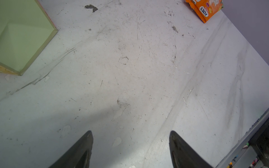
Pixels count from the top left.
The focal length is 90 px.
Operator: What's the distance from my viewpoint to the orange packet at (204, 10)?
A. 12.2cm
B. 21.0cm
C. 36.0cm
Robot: C
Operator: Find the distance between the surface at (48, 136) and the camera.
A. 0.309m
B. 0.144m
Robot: B
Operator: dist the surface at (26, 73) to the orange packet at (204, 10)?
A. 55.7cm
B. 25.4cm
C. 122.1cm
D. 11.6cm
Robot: A
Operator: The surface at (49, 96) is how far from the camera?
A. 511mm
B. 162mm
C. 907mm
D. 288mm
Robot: B
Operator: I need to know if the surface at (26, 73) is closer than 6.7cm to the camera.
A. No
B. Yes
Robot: A
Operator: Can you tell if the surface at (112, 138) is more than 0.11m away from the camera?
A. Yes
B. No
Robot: A
